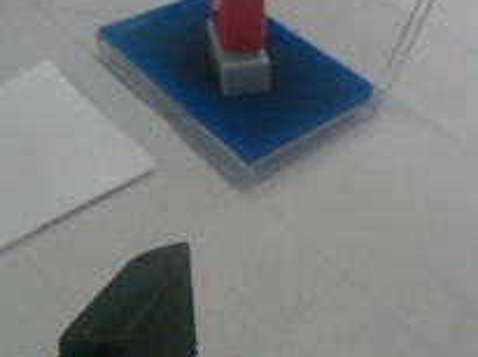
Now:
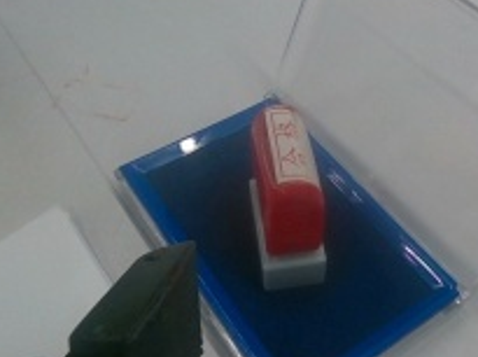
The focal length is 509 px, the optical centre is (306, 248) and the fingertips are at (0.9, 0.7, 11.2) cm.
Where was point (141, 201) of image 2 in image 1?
[118, 51]
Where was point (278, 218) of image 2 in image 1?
[230, 10]
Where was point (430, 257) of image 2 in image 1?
[348, 68]
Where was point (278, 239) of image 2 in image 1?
[231, 32]
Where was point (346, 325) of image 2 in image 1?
[288, 111]
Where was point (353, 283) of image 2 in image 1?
[291, 88]
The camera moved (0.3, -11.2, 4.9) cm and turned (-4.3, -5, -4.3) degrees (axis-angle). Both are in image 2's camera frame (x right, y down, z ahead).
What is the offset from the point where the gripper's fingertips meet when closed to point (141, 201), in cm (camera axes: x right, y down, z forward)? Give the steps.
Match in image 1: (118, 51)
Lens distortion: small
With the camera's turn undone = (118, 51) rotated by (4.3, 5, 4.3) degrees = (178, 0)
Disparity in y = 0 − 201 = -201 px
Pixels from centre = 0 − 248 = -248 px
Depth = (focal length × move down − pixels from centre × move ahead) ÷ disparity = (509 × (-11.2) − (-248) × 4.9) ÷ (-201) = (-5700.8 − (-1215.2)) ÷ (-201) = -4485.6 ÷ (-201) = 22.3 cm
Right of the camera = (x − centre x) × depth ÷ focal length = (141 − 306) × 22.3 ÷ 509 = -7.2 cm
Down from the camera = (y − centre y) × depth ÷ focal length = (201 − 248) × 22.3 ÷ 509 = -2.1 cm
Offset = (right, down, depth) − fingertips = (-7.2, -2.1, 22.3) − (0.9, 0.7, 11.2) = (-8.1, -2.8, 11.1) cm
Between the fingers? no
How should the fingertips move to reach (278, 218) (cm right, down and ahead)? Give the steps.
Match in image 1: (230, 10)
Lens distortion: small
With the camera's turn undone = (230, 10) rotated by (4.3, 5, 4.3) degrees = (293, -40)
Disparity in y = -40 − 218 = -258 px
Pixels from centre = -40 − 248 = -288 px
Depth = (focal length × move down − pixels from centre × move ahead) ÷ disparity = (509 × (-11.2) − (-288) × 4.9) ÷ (-258) = (-5700.8 − (-1411.2)) ÷ (-258) = -4289.6 ÷ (-258) = 16.6 cm
Right of the camera = (x − centre x) × depth ÷ focal length = (278 − 306) × 16.6 ÷ 509 = -0.9 cm
Down from the camera = (y − centre y) × depth ÷ focal length = (218 − 248) × 16.6 ÷ 509 = -1.0 cm
Offset = (right, down, depth) − fingertips = (-0.9, -1.0, 16.6) − (0.9, 0.7, 11.2) = (-1.8, -1.7, 5.4) cm
Between the fingers? no
